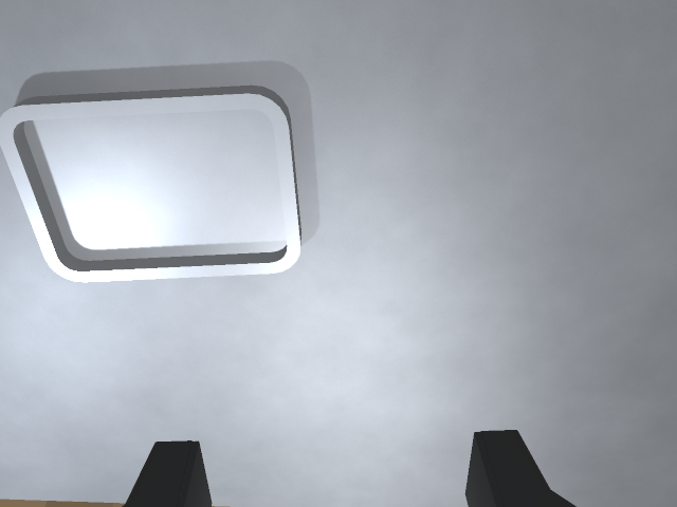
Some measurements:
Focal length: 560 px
Q1. Tell me the distance from the viewpoint to the tray at (158, 182). Use cm.
A1. It's 31.9cm away.

Q2. Is distance camera to pixel (216, 133) smaller than 16cm?
A2. No

Q3. Of pixel (486, 77) and pixel (56, 303), which is a longer way from the camera?
A3. I'd go with pixel (56, 303).

Q4. Roughly how far is the tray at (158, 182) from pixel (390, 199) in the actual scene, in cm?
A4. Close to 13.4cm.

Q5. What distance is pixel (382, 67) from the camera at, in cm?
A5. Roughly 28.9cm.

Q6. What depth would a depth sensor at the camera report for pixel (390, 199), in cm?
A6. Maybe 33.0cm.

Q7. Depth to pixel (564, 23), please. Use cm.
A7. Somewhere near 27.9cm.

Q8. distance from pixel (382, 67) to pixel (56, 303), in cm?
A8. Somewhere around 25.7cm.

